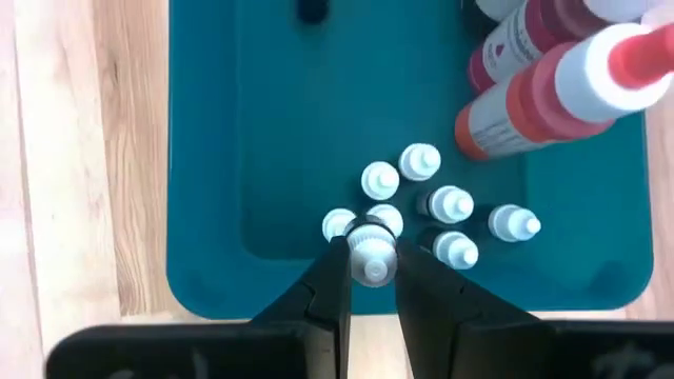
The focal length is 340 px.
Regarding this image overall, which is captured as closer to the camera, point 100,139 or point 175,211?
point 175,211

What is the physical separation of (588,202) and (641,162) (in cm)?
3.0

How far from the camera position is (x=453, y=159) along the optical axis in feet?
0.666

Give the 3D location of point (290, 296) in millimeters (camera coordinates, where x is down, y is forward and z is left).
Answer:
(21, 68, 10)

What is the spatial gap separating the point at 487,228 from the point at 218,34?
18.5cm

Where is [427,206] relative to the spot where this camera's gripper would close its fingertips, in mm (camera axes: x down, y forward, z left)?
(-11, 75, -37)

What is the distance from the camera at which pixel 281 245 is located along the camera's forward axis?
198 mm

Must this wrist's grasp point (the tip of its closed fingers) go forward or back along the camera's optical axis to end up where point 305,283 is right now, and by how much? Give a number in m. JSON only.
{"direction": "back", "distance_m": 0.036}

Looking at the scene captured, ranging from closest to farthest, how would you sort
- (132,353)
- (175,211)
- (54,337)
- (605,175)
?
(132,353) → (175,211) → (605,175) → (54,337)

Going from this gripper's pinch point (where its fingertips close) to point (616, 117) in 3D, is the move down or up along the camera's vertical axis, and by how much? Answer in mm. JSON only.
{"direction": "up", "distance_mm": 43}

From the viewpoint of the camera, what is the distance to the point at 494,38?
0.563 ft

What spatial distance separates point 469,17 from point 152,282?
241mm

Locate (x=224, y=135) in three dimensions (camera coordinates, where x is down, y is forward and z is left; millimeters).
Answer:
(-31, 185, 61)

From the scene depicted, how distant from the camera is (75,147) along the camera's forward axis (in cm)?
19.7

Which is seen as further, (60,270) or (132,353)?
(60,270)

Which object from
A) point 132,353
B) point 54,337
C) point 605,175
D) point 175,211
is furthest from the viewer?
point 54,337

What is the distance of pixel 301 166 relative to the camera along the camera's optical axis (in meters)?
0.200

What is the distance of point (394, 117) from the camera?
0.667ft

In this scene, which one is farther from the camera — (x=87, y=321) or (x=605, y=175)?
(x=87, y=321)

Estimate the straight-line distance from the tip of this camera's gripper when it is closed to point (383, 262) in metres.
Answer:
0.013

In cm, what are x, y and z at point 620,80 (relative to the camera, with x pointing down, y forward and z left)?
(-3.4, 10.4, -8.7)

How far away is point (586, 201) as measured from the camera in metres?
0.166

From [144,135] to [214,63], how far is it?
0.066 m

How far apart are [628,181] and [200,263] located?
0.622 feet

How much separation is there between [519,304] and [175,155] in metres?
0.149

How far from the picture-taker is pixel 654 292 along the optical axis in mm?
204

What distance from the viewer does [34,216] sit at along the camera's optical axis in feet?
0.638
